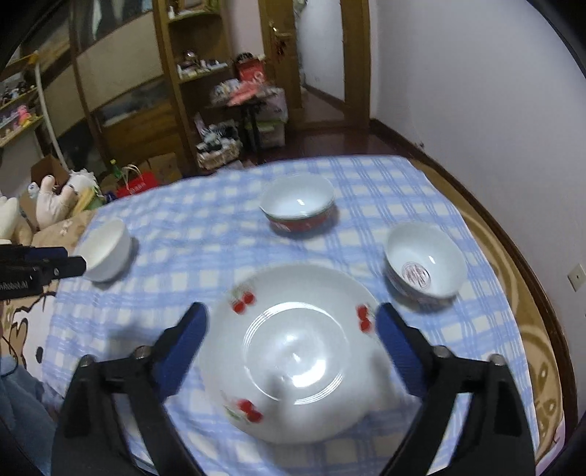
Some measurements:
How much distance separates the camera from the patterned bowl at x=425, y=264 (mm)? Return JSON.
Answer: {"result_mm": 265}
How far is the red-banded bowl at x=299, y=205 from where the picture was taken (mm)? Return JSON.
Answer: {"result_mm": 363}
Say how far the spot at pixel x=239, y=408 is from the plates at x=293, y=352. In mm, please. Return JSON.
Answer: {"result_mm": 84}
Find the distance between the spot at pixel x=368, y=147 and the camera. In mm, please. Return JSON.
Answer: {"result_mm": 1631}
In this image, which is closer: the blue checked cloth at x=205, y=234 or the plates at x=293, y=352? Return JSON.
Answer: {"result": "plates"}
